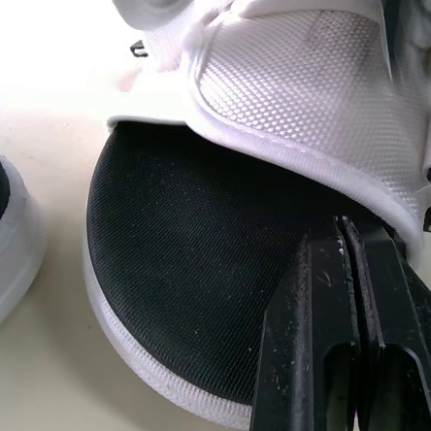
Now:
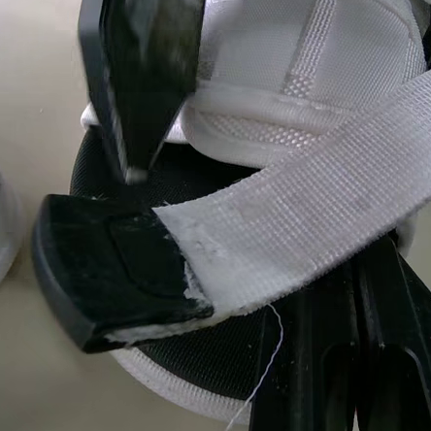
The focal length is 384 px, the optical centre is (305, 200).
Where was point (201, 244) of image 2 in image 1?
moved
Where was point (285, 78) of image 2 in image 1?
moved
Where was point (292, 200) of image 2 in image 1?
moved
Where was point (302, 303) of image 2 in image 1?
on the gripper
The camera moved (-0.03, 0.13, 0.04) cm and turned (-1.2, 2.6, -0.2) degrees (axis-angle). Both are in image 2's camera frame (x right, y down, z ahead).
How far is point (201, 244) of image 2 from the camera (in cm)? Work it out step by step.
In image 1: it moved, so can't triangulate
Estimated depth ≈ 5.7 cm
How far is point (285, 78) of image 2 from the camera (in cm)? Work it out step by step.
In image 1: it moved, so can't triangulate
Estimated depth ≈ 8.3 cm
